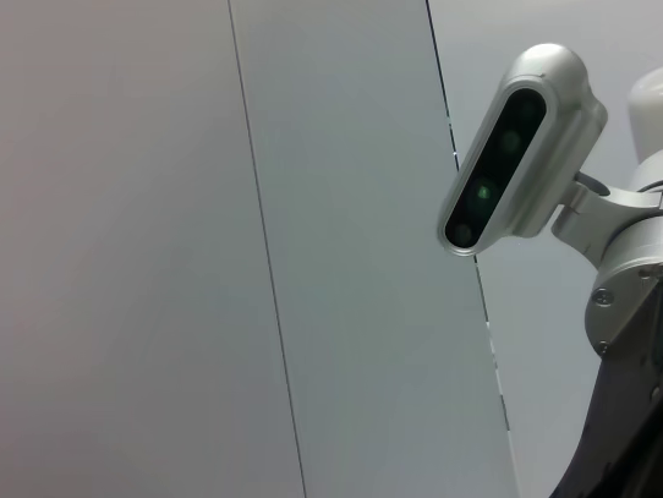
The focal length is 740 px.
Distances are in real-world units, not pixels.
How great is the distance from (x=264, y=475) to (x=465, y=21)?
0.645m

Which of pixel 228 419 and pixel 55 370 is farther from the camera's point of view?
pixel 228 419

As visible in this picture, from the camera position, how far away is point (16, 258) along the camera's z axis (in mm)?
448

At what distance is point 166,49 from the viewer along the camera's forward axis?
586 mm

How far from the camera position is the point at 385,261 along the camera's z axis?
784 mm

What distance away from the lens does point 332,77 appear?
769 mm

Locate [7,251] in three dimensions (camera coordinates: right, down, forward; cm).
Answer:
(-19.3, 0.2, 44.4)

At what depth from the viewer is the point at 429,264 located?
863 millimetres

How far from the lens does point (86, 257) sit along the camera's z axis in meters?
0.486

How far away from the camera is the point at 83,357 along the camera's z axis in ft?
1.539

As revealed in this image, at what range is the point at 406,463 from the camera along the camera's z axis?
742 millimetres

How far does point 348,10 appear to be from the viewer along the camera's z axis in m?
0.819

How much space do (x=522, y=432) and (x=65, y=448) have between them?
635 millimetres

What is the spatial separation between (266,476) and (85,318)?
7.80 inches

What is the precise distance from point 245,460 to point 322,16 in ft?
1.498

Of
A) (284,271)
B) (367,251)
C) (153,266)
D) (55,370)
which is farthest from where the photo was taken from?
(367,251)

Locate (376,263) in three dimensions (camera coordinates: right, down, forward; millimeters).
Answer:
(46, 15, 767)

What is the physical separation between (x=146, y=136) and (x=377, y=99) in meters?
0.350

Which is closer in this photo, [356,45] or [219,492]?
[219,492]

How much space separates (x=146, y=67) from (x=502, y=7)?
1.751 ft

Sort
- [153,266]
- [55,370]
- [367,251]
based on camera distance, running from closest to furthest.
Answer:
[55,370], [153,266], [367,251]

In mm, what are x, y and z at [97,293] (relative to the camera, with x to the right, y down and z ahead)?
(-153, 29, 487)
